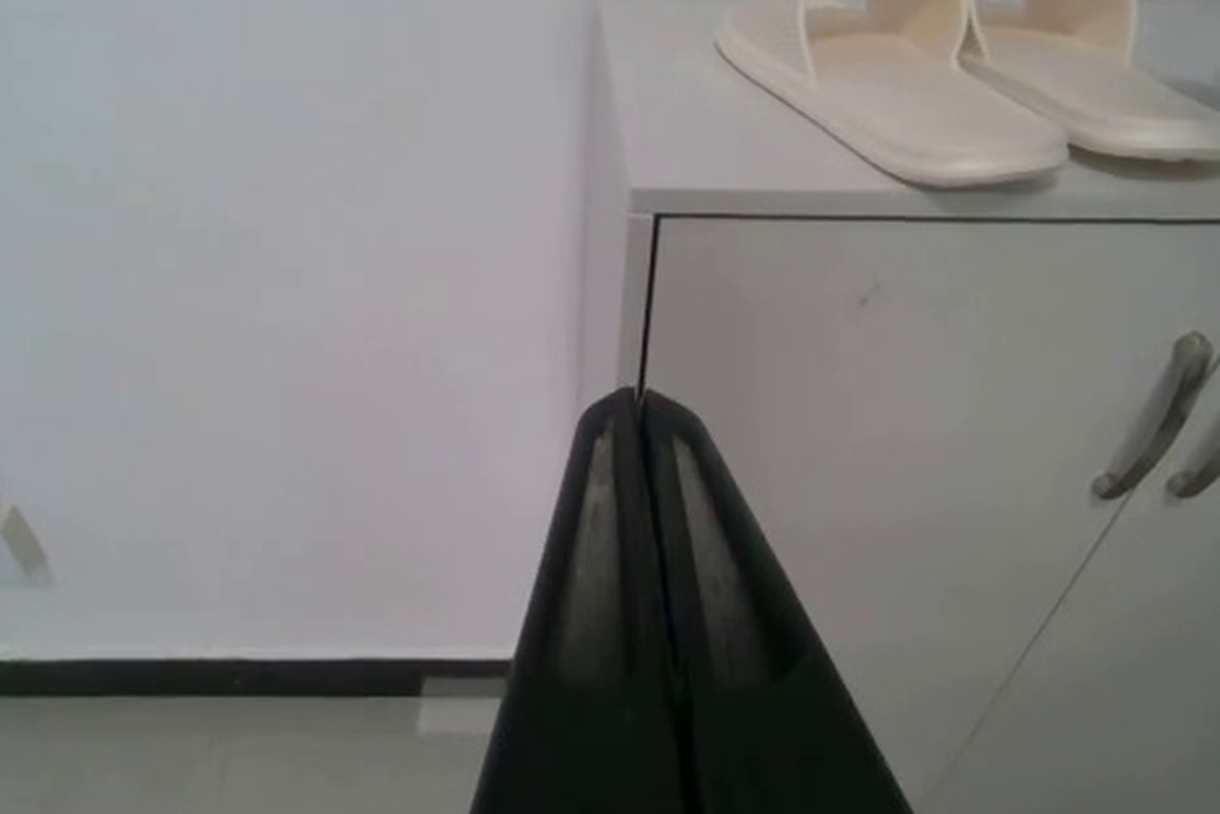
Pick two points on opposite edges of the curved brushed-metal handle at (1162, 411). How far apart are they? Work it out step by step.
Physical size ≈ 7.3 cm
Edge pixels: (1112, 498), (1206, 339)
Apparent size = √((1206 - 1112)² + (498 - 339)²) = 185 px
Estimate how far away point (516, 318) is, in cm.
54.9
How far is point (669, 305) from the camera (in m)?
0.278
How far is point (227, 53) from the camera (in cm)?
44.8
